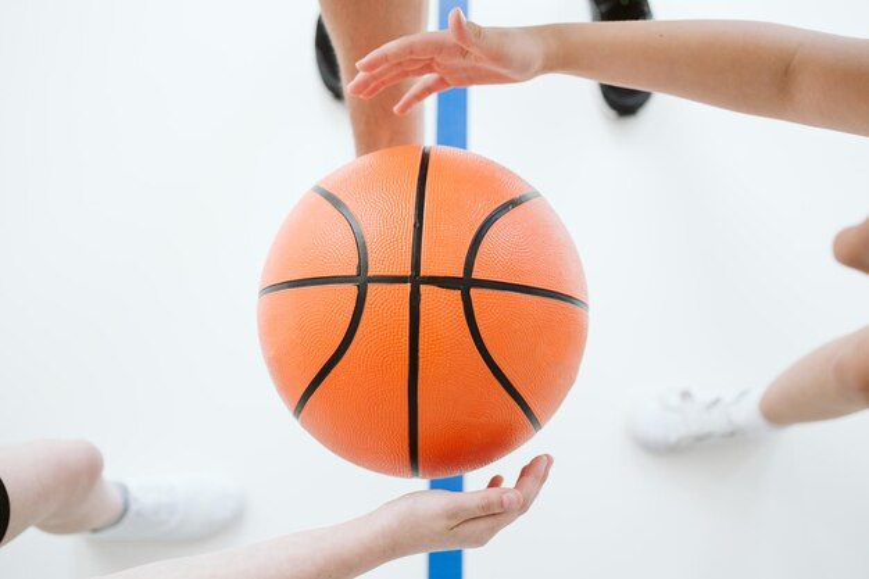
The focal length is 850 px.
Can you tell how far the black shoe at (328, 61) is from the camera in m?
1.26
